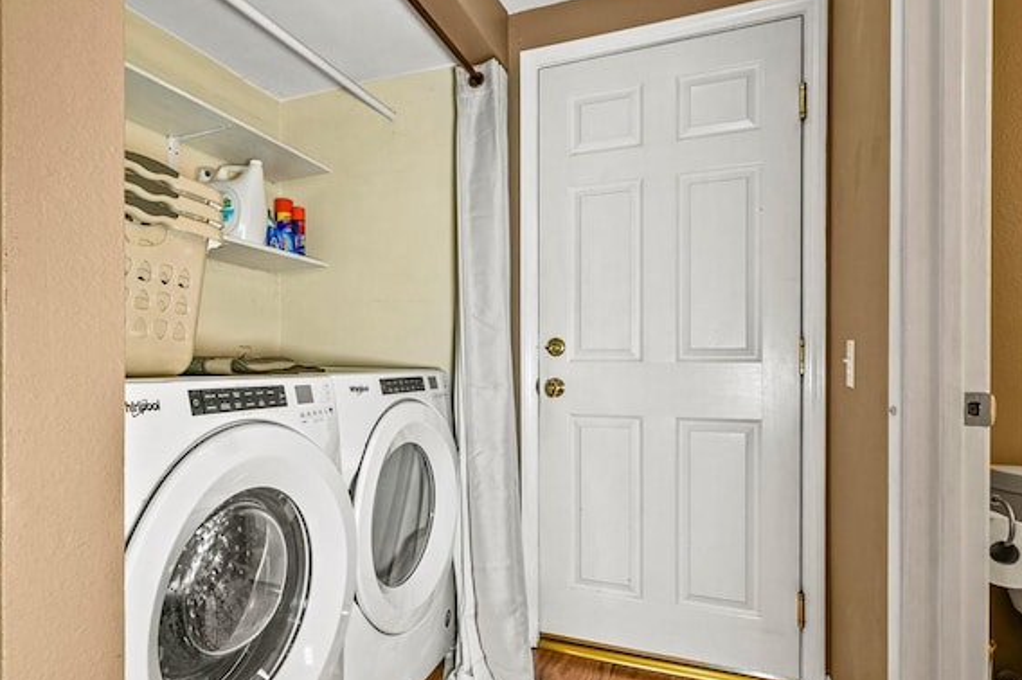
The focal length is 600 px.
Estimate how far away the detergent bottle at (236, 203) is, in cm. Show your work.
Edge pixels: (250, 159), (250, 245)
Real size ~ 27.9 cm
Apparent size = 245 - 159 = 86 px
Distance = focal length * real size / apparent size = 600 * 27.9 / 86 = 194.7 cm
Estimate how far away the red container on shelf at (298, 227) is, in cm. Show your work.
Edge pixels: (298, 205), (299, 255)
Real size ~ 18.4 cm
Apparent size = sqrt((299 - 298)**2 + (255 - 205)**2) = 50 px
Distance = focal length * real size / apparent size = 600 * 18.4 / 50 = 220.8 cm
